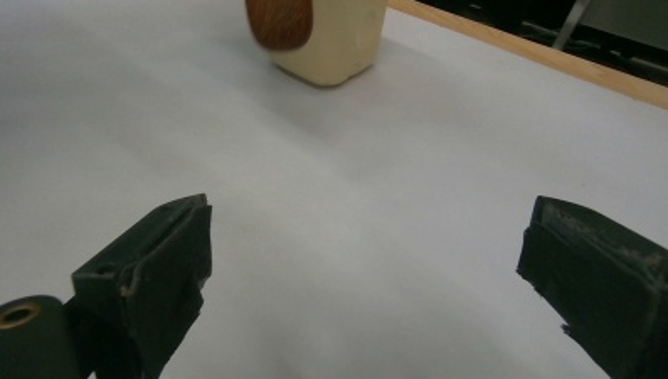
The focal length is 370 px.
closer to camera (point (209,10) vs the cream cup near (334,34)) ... the cream cup near (334,34)
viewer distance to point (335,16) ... 26.4 cm
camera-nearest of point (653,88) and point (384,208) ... point (384,208)
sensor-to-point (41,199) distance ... 21.4 cm
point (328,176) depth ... 24.3 cm
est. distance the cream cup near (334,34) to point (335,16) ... 1.3 cm
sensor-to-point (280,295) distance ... 18.3 cm
